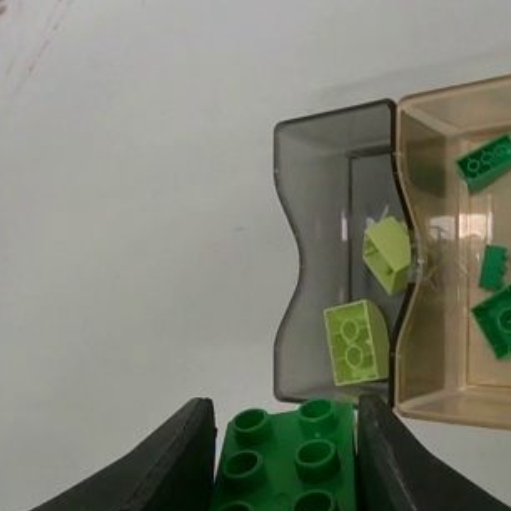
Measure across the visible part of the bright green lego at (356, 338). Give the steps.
Physical size ~ 4.7 cm
Endpoints: (351, 303), (364, 381)
Size in pixels = sqrt((364 - 351)**2 + (381 - 303)**2) = 79 px
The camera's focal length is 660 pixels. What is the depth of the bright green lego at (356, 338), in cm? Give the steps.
Depth = focal length * physical size / size in pixels = 660 * 4.7 / 79 = 39.3 cm
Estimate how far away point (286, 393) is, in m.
0.38
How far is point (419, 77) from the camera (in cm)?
39.1
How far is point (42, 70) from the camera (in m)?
0.64
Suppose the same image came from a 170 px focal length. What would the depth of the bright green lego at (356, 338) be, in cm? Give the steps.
Depth = focal length * physical size / size in pixels = 170 * 4.7 / 79 = 10.1 cm
